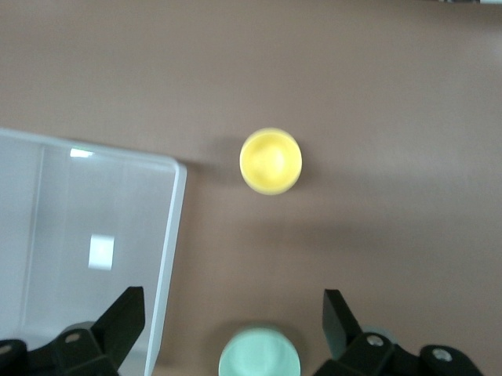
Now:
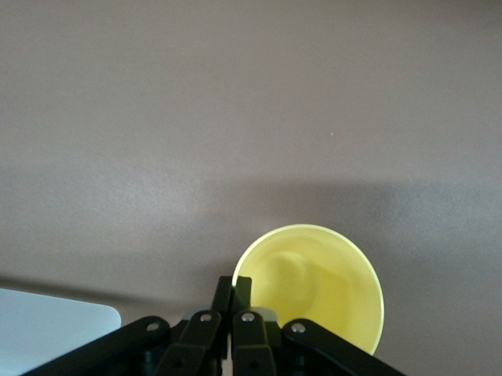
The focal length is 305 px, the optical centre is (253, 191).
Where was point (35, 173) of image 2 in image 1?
[139, 97]
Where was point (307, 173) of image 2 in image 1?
[282, 99]
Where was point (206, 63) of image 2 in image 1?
[229, 38]
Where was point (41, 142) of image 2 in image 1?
[141, 80]
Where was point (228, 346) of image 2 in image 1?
on the gripper
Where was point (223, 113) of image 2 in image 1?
[239, 66]
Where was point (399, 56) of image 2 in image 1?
[334, 35]
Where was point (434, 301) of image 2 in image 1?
[346, 168]
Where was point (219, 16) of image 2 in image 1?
[236, 11]
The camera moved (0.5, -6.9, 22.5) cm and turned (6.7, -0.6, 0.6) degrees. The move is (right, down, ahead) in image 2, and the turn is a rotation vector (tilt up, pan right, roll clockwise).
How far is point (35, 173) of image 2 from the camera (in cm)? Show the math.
Match in image 1: (139, 97)
Lens distortion: small
With the camera's turn undone = (139, 97) rotated by (-6.7, 0.6, -0.6) degrees = (145, 136)
Shift in x = 145 - 35 = 110 px
Pixels from centre = 145 - 253 = -108 px
Depth = (focal length * move right - pixels from centre * move ahead) / shift = (305 * 0.5 - (-108) * 22.5) / 110 = (152.5 - (-2430)) / 110 = 2582.5 / 110 = 23.5 cm
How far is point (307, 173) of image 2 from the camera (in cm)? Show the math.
Match in image 1: (282, 99)
Lens distortion: small
With the camera's turn undone = (282, 99) rotated by (-6.7, 0.6, -0.6) degrees = (284, 136)
Shift in y = 136 - 173 = -37 px
Pixels from centre = 136 - 191 = -55 px
Depth = (focal length * move down - pixels from centre * move ahead) / shift = (305 * (-6.9) - (-55) * 22.5) / (-37) = (-2104.5 - (-1237.5)) / (-37) = -867 / (-37) = 23.4 cm
